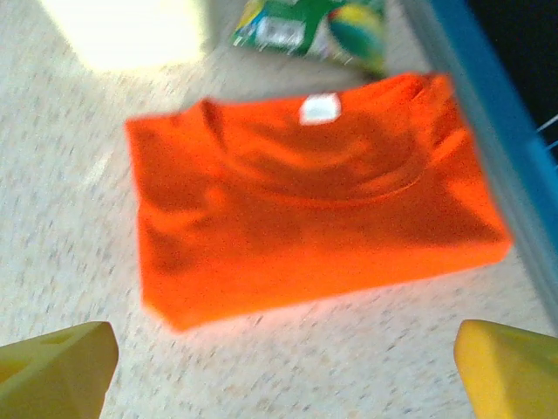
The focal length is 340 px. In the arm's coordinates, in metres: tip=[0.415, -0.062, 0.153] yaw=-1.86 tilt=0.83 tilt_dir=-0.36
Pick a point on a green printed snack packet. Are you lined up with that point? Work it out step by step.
Green printed snack packet: at (342, 30)
Going straight down, the gripper lands at: (268, 343)
Error right in the picture ≈ 0.060 m
Error up in the picture ≈ 0.244 m
Picture right, in the arm's axes = (cos(yaw), sin(yaw)) = (cos(-1.86), sin(-1.86)) = (-0.285, -0.958)
Picture up, in the arm's axes = (-sin(yaw), cos(yaw)) = (0.958, -0.285)
Move = error right × picture right + error up × picture up = 0.060 × (-0.285, -0.958) + 0.244 × (0.958, -0.285) = (0.217, -0.127) m
Target = tip + move = (0.415, -0.062) + (0.217, -0.127) = (0.632, -0.189) m
Distance to move = √(0.217² + (-0.127)²) = 0.251 m
Lined up (within 0.02 m)? 0.251 ≥ 0.02, so no
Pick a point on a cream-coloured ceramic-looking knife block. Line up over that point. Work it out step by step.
Cream-coloured ceramic-looking knife block: at (113, 34)
Going straight down, the gripper lands at: (268, 343)
Error right in the picture ≈ -0.114 m
Error up in the picture ≈ 0.208 m
Picture right, in the arm's axes = (cos(yaw), sin(yaw)) = (cos(-1.86), sin(-1.86)) = (-0.285, -0.958)
Picture up, in the arm's axes = (-sin(yaw), cos(yaw)) = (0.958, -0.285)
Move = error right × picture right + error up × picture up = -0.114 × (-0.285, -0.958) + 0.208 × (0.958, -0.285) = (0.232, 0.050) m
Target = tip + move = (0.415, -0.062) + (0.232, 0.050) = (0.647, -0.012) m
Distance to move = √(0.232² + 0.050²) = 0.237 m
Lined up already (within 0.02 m)? 0.237 ≥ 0.02, so no
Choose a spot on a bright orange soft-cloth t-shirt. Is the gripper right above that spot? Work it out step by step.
Bright orange soft-cloth t-shirt: at (268, 211)
Going straight down, the gripper lands at: (268, 343)
Error right in the picture ≈ -0.001 m
Error up in the picture ≈ 0.080 m
Picture right, in the arm's axes = (cos(yaw), sin(yaw)) = (cos(-1.86), sin(-1.86)) = (-0.285, -0.958)
Picture up, in the arm's axes = (-sin(yaw), cos(yaw)) = (0.958, -0.285)
Move = error right × picture right + error up × picture up = -0.001 × (-0.285, -0.958) + 0.080 × (0.958, -0.285) = (0.077, -0.022) m
Target = tip + move = (0.415, -0.062) + (0.077, -0.022) = (0.492, -0.084) m
Distance to move = √(0.077² + (-0.022)²) = 0.080 m
Lined up (within 0.02 m)? 0.080 ≥ 0.02, so no
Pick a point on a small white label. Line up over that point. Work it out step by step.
Small white label: at (320, 108)
Going straight down, the gripper lands at: (268, 343)
Error right in the picture ≈ 0.035 m
Error up in the picture ≈ 0.153 m
Picture right, in the arm's axes = (cos(yaw), sin(yaw)) = (cos(-1.86), sin(-1.86)) = (-0.285, -0.958)
Picture up, in the arm's axes = (-sin(yaw), cos(yaw)) = (0.958, -0.285)
Move = error right × picture right + error up × picture up = 0.035 × (-0.285, -0.958) + 0.153 × (0.958, -0.285) = (0.137, -0.077) m
Target = tip + move = (0.415, -0.062) + (0.137, -0.077) = (0.552, -0.139) m
Distance to move = √(0.137² + (-0.077)²) = 0.157 m
Lined up already (within 0.02 m)? 0.157 ≥ 0.02, so no
